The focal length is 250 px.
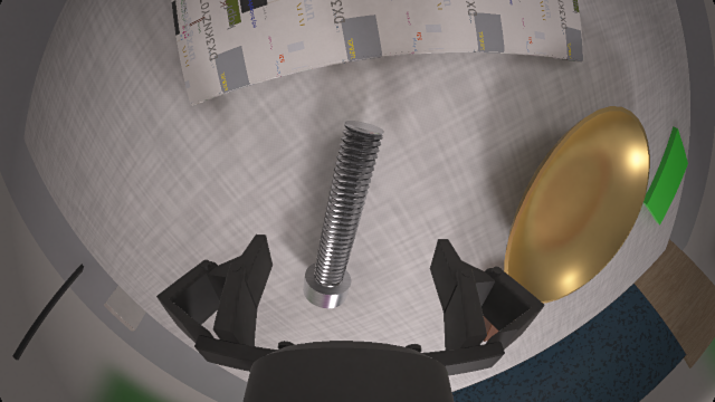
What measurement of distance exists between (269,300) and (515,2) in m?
0.272

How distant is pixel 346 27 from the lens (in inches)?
3.89

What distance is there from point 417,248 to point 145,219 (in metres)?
0.217

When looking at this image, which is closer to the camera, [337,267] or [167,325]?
[337,267]

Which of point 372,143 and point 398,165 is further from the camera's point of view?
point 398,165

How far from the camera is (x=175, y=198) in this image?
14.9cm

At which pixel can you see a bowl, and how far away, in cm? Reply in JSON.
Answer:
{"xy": [580, 204], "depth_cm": 15.3}

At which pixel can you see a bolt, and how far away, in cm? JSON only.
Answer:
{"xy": [343, 214], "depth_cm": 12.9}

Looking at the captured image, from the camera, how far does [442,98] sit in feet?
0.408

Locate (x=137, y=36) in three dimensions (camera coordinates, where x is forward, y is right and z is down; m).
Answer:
(0.094, -0.141, -0.106)

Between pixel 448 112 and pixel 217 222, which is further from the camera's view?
pixel 217 222

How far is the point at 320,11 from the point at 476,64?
0.086m

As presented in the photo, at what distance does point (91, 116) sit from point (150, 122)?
78 millimetres

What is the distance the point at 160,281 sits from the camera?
19.2 centimetres

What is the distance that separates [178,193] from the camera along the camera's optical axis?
0.148m

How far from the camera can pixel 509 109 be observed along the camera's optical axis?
0.126 metres

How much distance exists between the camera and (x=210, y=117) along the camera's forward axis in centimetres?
12.5

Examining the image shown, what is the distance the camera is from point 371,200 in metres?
0.153

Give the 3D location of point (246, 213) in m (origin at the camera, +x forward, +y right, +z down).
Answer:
(0.156, -0.073, 0.008)
